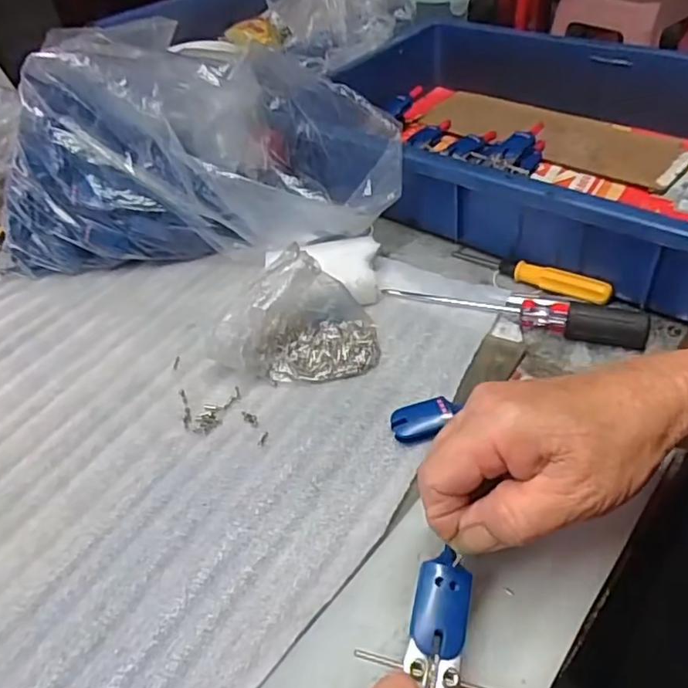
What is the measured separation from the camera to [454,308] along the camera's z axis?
0.412 meters

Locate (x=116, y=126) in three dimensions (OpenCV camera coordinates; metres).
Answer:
(-0.167, -0.160, 0.443)

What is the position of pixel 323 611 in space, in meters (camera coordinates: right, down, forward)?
(-0.009, 0.121, 0.266)

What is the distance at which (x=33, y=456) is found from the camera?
35.9 centimetres

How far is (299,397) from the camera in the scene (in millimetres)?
371

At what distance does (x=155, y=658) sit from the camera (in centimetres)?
26.6

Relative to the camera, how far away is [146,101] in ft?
1.342

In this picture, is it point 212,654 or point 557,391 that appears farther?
point 212,654

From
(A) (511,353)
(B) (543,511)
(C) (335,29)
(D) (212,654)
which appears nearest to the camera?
(B) (543,511)

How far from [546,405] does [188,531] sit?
198 millimetres

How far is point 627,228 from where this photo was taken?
35.3 cm

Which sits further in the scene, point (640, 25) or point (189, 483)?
point (640, 25)

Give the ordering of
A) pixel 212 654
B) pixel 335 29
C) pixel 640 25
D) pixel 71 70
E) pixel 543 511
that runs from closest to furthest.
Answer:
pixel 543 511 < pixel 212 654 < pixel 71 70 < pixel 335 29 < pixel 640 25

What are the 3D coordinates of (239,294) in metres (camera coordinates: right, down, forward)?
(-0.078, -0.037, 0.450)

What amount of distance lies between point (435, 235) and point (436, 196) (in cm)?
4.9

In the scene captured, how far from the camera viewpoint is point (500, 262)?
450mm

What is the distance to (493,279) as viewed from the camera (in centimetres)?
44.5

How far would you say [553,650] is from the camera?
0.244 metres

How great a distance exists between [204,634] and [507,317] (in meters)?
0.270

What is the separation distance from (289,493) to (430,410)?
0.303ft

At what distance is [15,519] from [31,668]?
87mm

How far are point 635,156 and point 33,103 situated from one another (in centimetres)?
51.9

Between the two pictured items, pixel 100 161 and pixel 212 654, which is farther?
pixel 100 161
